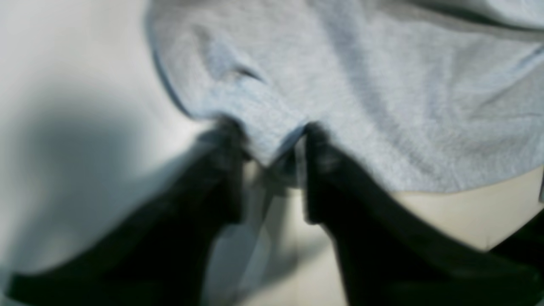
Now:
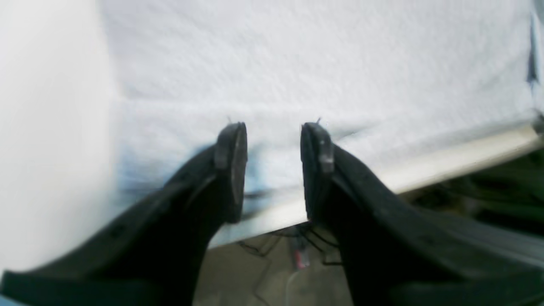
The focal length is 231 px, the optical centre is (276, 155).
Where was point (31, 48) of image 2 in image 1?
out of view
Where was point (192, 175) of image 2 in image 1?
on the gripper
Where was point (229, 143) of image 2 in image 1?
on the gripper
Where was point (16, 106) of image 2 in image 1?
out of view
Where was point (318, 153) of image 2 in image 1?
on the gripper
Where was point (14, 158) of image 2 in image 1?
out of view
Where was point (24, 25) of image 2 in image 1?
out of view
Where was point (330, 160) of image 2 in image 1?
on the gripper
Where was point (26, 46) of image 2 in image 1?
out of view
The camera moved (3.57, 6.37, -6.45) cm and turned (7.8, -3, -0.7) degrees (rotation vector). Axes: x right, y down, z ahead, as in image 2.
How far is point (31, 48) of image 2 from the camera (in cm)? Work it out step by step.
Same point in image 1: out of view, so can't triangulate
Depth ~ 14.5 cm
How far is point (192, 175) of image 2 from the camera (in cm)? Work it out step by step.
Same point in image 1: it moves with the camera, so can't triangulate
Depth ~ 7.7 cm
